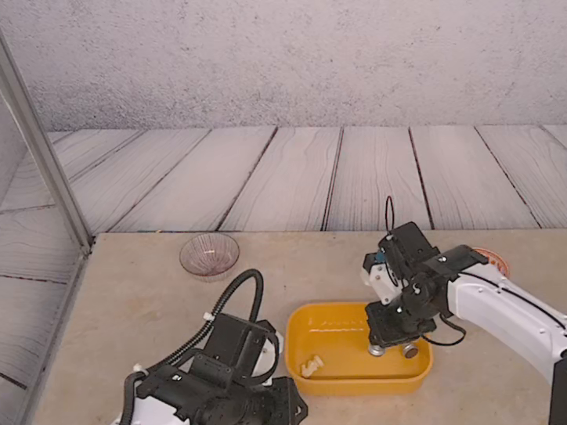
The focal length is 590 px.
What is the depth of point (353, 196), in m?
1.198
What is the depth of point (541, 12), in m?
0.924
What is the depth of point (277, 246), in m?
1.231
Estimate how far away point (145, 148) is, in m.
1.110
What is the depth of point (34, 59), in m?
0.972
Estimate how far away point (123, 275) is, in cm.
118.4
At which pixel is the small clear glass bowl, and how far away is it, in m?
(208, 256), 1.183 m
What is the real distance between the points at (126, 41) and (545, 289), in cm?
86.4
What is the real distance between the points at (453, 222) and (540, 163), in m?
0.211
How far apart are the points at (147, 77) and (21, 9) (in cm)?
20.4
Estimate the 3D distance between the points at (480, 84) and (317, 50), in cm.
28.7
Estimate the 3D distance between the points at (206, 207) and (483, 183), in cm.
56.7
